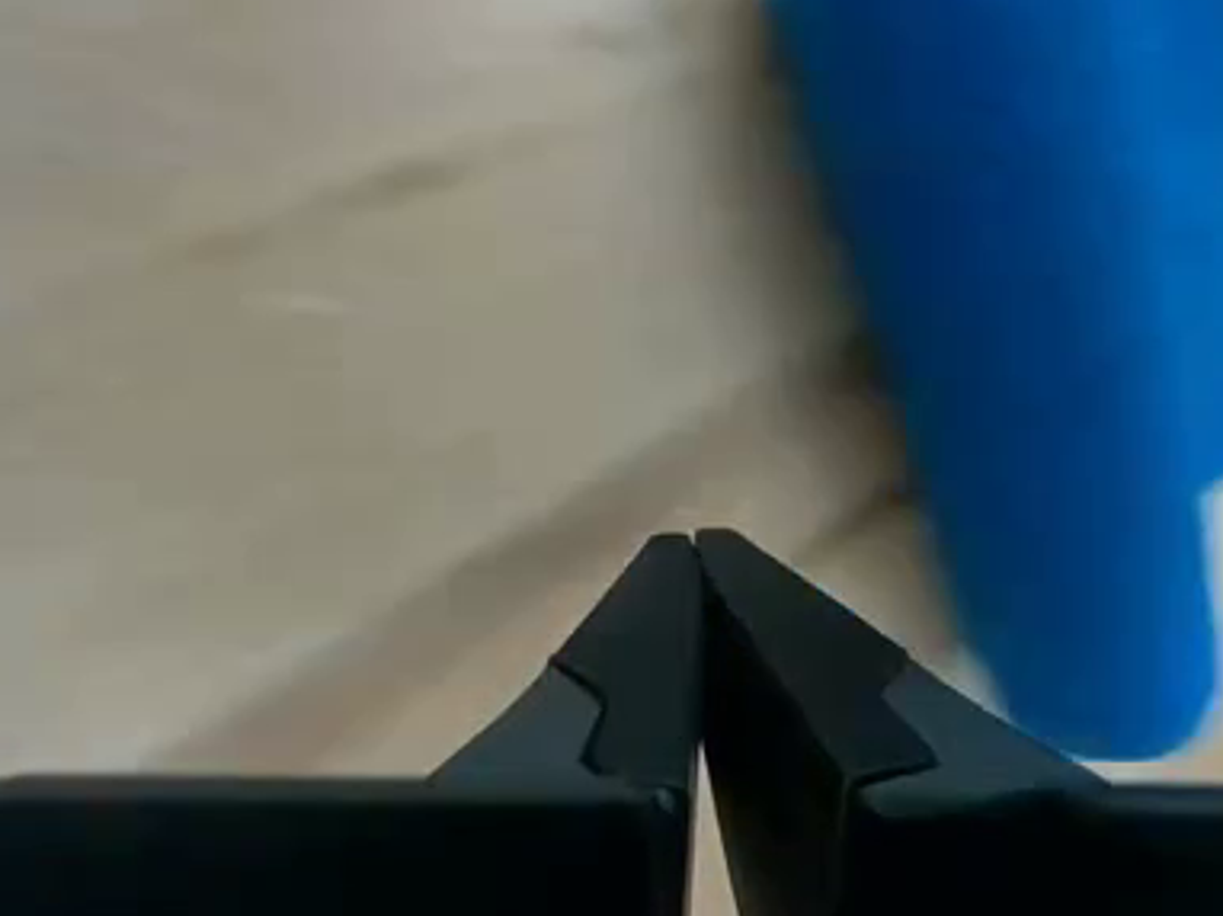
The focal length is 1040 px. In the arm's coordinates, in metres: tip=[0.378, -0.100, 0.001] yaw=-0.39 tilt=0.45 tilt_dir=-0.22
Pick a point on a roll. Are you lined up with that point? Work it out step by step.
Roll: pixel (1019, 232)
Spot straight below the gripper: (641, 532)
Offset right in the image ≈ 0.035 m
Offset up in the image ≈ 0.035 m
Image right, in the arm's axes = (cos(yaw), sin(yaw)) = (cos(-0.39), sin(-0.39)) = (0.925, -0.380)
Image up, in the arm's axes = (-sin(yaw), cos(yaw)) = (0.380, 0.925)
Move = offset right · image right + offset up · image up = 0.035 · (0.925, -0.380) + 0.035 · (0.380, 0.925) = (0.046, 0.019) m
Target = tip + move = (0.378, -0.100) + (0.046, 0.019) = (0.424, -0.081) m
Distance to move = √(0.046² + 0.019²) = 0.050 m
Lined up (within 0.02 m)? 0.050 ≥ 0.02, so no
